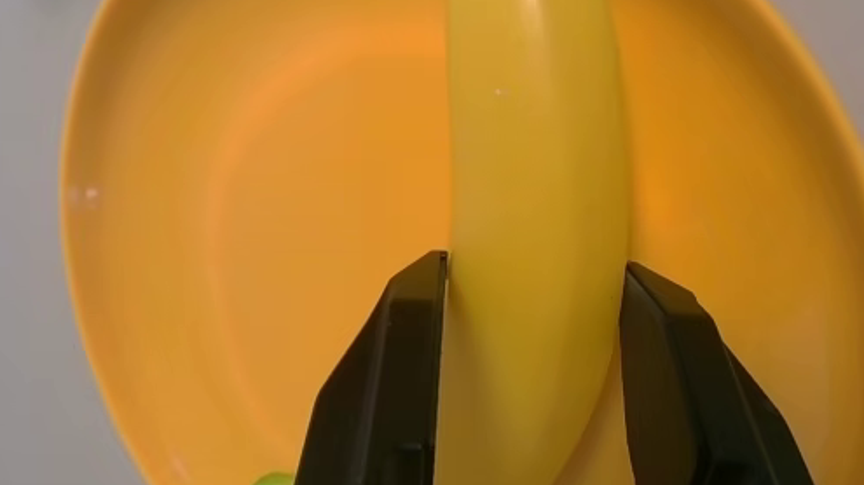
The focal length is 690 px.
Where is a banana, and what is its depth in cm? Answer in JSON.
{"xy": [529, 157], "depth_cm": 11.1}
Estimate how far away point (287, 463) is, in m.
0.194
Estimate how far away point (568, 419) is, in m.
0.124
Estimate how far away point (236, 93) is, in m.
0.170
